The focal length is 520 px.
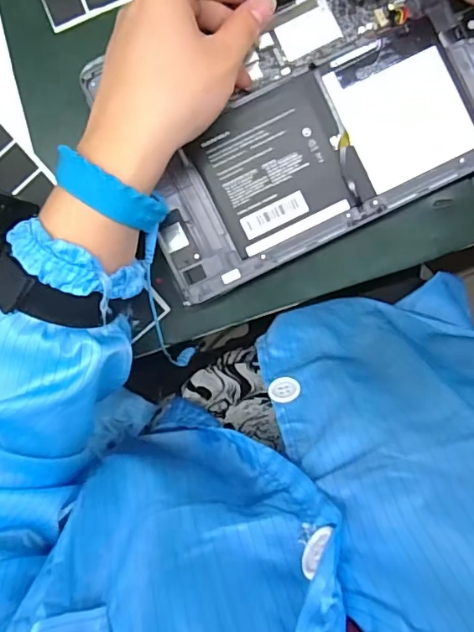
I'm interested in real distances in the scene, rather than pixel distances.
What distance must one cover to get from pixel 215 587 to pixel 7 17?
367 mm

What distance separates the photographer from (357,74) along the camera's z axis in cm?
31.5

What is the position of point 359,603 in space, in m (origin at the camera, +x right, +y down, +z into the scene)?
(0.042, 0.097, 0.195)

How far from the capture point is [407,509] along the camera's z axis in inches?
8.62

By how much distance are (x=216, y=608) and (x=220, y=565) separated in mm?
20

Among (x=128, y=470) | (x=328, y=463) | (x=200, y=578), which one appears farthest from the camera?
(x=128, y=470)

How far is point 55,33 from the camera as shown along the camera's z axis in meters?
0.338

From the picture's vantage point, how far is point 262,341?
0.386 m

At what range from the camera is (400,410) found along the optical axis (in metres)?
0.274

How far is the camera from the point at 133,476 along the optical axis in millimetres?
296

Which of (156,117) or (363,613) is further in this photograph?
(156,117)

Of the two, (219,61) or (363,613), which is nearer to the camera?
(363,613)

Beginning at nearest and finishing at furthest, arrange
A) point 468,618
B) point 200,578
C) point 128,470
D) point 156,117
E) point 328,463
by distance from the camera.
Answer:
point 468,618 → point 200,578 → point 156,117 → point 328,463 → point 128,470

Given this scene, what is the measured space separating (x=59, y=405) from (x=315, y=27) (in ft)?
1.075

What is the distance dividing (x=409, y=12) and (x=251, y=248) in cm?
18.2

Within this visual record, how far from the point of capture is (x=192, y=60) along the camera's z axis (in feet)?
0.799

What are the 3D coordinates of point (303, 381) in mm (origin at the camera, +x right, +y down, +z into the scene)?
(42, 40, 342)

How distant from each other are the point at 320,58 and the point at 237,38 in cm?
7.5

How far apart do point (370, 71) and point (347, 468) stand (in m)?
0.236

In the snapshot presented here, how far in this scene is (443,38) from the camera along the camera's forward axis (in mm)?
310

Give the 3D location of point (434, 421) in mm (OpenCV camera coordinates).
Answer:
(93, 47, 255)

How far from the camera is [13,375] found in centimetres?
26.5
